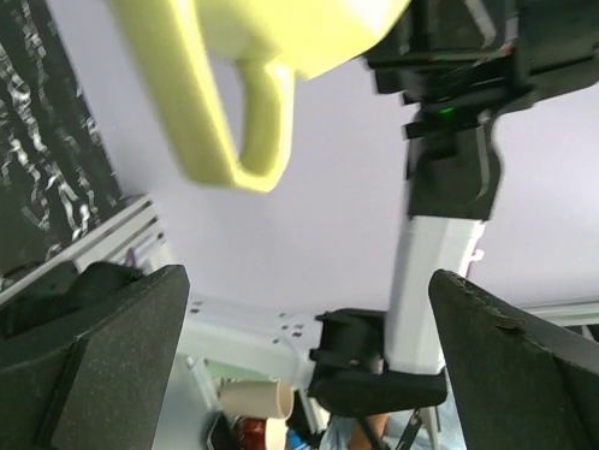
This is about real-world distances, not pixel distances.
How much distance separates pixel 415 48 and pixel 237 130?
0.552 m

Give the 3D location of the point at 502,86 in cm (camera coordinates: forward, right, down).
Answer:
(28.2, 12.5, -8.5)

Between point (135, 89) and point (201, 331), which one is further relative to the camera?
point (135, 89)

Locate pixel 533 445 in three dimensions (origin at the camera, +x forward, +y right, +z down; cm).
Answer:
(8.5, 4.4, 4.1)

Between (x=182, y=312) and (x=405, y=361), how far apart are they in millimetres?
312

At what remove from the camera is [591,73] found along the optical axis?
0.261 meters

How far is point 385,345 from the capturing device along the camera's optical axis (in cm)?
43.5

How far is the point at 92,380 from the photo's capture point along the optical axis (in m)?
0.090

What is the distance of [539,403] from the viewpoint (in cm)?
8.3

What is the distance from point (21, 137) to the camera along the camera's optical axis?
563 mm

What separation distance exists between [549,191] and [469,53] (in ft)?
1.832

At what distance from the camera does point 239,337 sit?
454mm

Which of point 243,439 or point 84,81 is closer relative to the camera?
point 84,81

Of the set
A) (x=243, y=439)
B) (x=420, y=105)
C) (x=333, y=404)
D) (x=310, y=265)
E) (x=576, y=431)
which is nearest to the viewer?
(x=576, y=431)

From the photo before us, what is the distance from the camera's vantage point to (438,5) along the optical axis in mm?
162

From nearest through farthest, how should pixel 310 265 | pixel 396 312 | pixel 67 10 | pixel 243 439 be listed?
pixel 396 312, pixel 67 10, pixel 310 265, pixel 243 439

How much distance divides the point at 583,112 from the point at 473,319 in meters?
0.609

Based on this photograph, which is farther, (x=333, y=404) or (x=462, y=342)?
(x=333, y=404)

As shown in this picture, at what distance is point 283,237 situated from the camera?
30.90 inches

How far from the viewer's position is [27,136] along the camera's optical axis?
573 millimetres

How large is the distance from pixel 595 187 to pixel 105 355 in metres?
0.709

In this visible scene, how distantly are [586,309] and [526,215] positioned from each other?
179mm

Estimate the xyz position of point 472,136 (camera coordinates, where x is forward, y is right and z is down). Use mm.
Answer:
(277, 104, -53)
